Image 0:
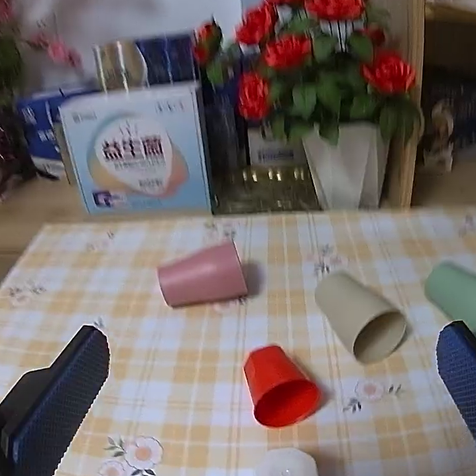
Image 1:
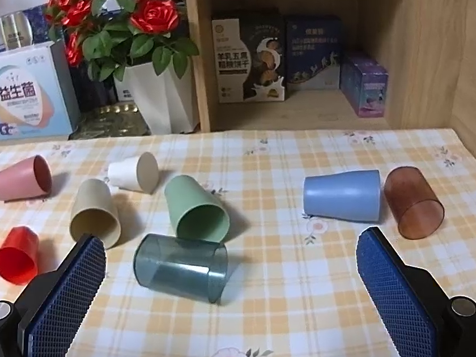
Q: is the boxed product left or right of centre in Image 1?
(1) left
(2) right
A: 2
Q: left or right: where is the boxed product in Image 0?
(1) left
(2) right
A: 1
